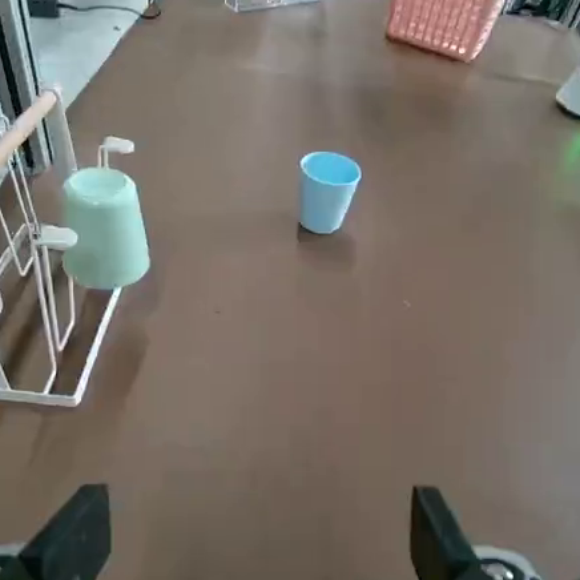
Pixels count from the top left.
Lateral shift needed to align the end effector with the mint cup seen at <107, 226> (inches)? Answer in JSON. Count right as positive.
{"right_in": -5.7}

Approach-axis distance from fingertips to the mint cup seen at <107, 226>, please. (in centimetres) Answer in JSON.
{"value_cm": 26.9}

